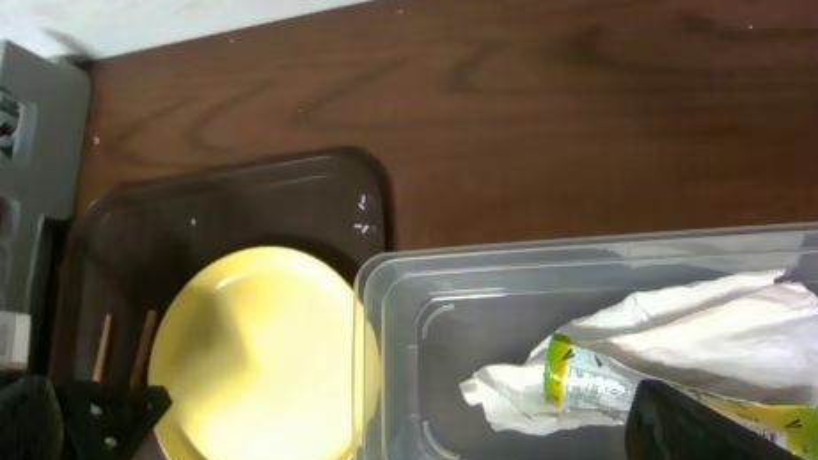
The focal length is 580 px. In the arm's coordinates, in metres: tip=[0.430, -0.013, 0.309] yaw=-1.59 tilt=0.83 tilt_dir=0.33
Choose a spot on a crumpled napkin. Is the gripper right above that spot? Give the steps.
Crumpled napkin: at (733, 336)
Where the gripper would land: (504, 424)
Gap right in the picture: about 0.129 m
Gap up in the picture: about 0.046 m
Picture right, in the arm's axes = (cos(yaw), sin(yaw)) = (cos(-1.59), sin(-1.59)) = (-0.019, -1.000)
Picture up, in the arm's axes = (-sin(yaw), cos(yaw)) = (1.000, -0.019)
Move = gap right * picture right + gap up * picture up = 0.129 * (-0.019, -1.000) + 0.046 * (1.000, -0.019) = (0.044, -0.130) m
Target = tip + move = (0.430, -0.013) + (0.044, -0.130) = (0.474, -0.143) m
Distance to move = sqrt(0.044^2 + (-0.130)^2) = 0.137 m
Lined up (within 0.02 m)? 0.137 >= 0.02, so no
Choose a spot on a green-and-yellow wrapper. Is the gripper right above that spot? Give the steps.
Green-and-yellow wrapper: at (598, 380)
Where the gripper would land: (504, 424)
Gap right in the picture: about 0.057 m
Gap up in the picture: about 0.023 m
Picture right, in the arm's axes = (cos(yaw), sin(yaw)) = (cos(-1.59), sin(-1.59)) = (-0.019, -1.000)
Picture up, in the arm's axes = (-sin(yaw), cos(yaw)) = (1.000, -0.019)
Move = gap right * picture right + gap up * picture up = 0.057 * (-0.019, -1.000) + 0.023 * (1.000, -0.019) = (0.022, -0.057) m
Target = tip + move = (0.430, -0.013) + (0.022, -0.057) = (0.452, -0.070) m
Distance to move = sqrt(0.022^2 + (-0.057)^2) = 0.061 m
Lined up (within 0.02 m)? 0.061 >= 0.02, so no
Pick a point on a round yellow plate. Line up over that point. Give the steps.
Round yellow plate: at (261, 372)
Where the gripper would land: (504, 424)
Gap right in the picture: about -0.175 m
Gap up in the picture: about 0.036 m
Picture right, in the arm's axes = (cos(yaw), sin(yaw)) = (cos(-1.59), sin(-1.59)) = (-0.019, -1.000)
Picture up, in the arm's axes = (-sin(yaw), cos(yaw)) = (1.000, -0.019)
Move = gap right * picture right + gap up * picture up = -0.175 * (-0.019, -1.000) + 0.036 * (1.000, -0.019) = (0.039, 0.174) m
Target = tip + move = (0.430, -0.013) + (0.039, 0.174) = (0.469, 0.161) m
Distance to move = sqrt(0.039^2 + 0.174^2) = 0.178 m
Lined up already (within 0.02 m)? 0.178 >= 0.02, so no
